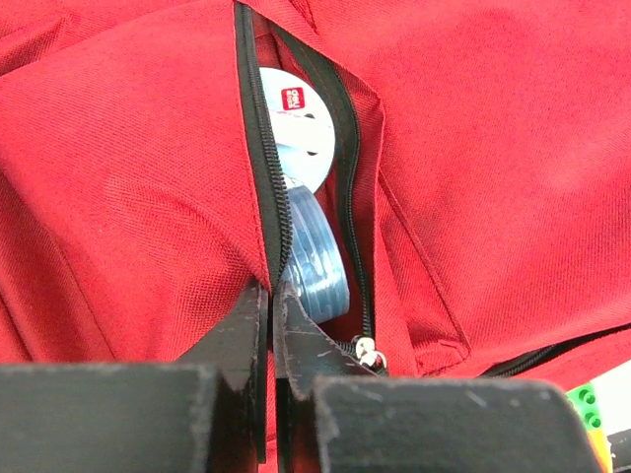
1. Tell me the sideways distance I'd have to cover to line up with the bag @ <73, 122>.
Maybe 8.6 centimeters left.
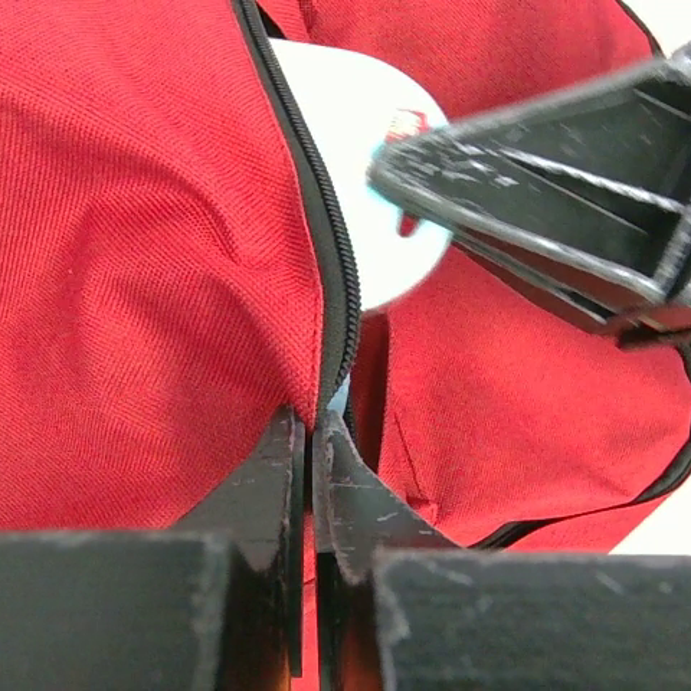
2. Tell me the sideways distance I'd have to cover to line up with the bag @ <20, 295>.
Maybe 7.6 centimeters left.
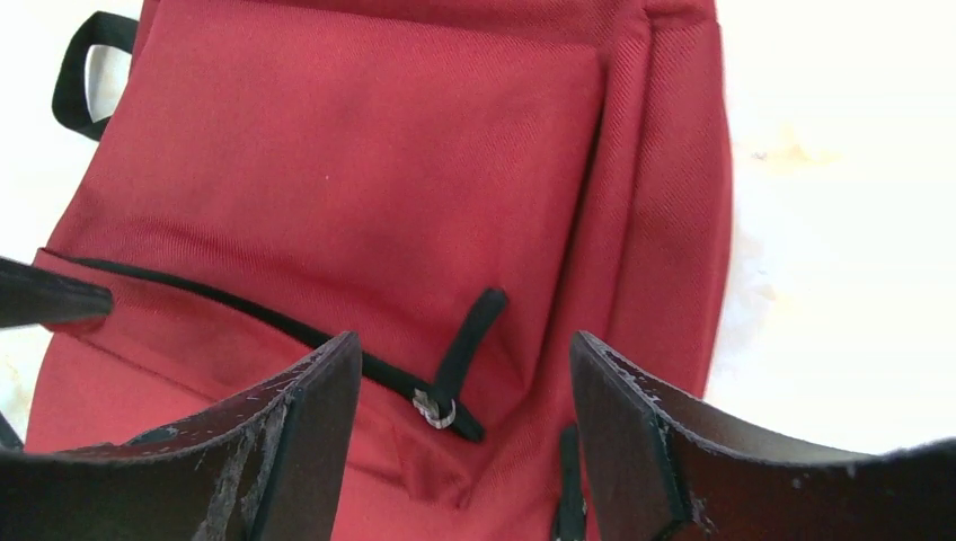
3. Tell me the sideways distance I'd have to cover to line up with the main zipper @ <433, 397>.
Maybe 1.2 centimeters left.
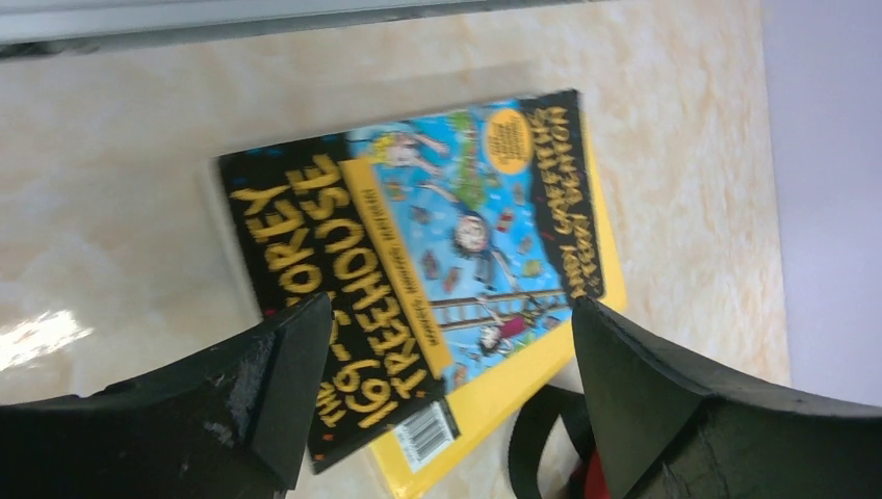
4. Tell me the sideways distance I'd have to cover to line up with the black bag strap.
Maybe 6.7 centimeters right.
